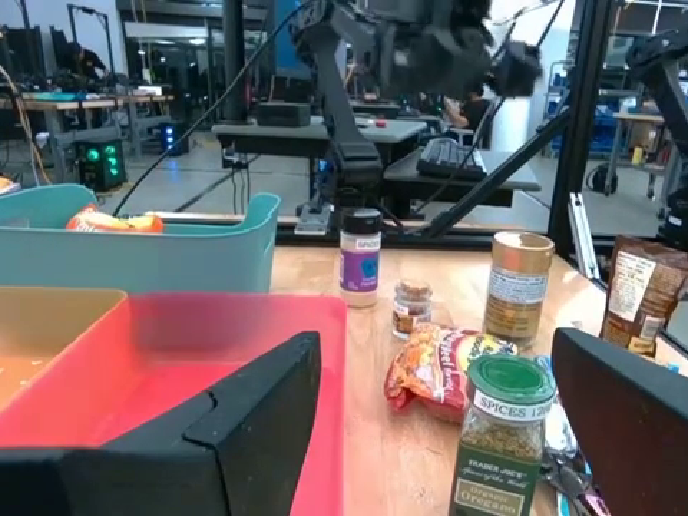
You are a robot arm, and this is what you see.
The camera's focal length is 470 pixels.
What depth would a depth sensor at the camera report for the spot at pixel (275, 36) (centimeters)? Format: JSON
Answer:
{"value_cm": 100.9}
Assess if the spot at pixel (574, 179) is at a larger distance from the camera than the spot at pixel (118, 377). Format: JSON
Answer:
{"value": true}
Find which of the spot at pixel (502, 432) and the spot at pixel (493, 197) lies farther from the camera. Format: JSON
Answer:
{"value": "spot at pixel (493, 197)"}
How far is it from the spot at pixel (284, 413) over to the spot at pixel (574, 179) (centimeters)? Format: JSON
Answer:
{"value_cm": 75.1}
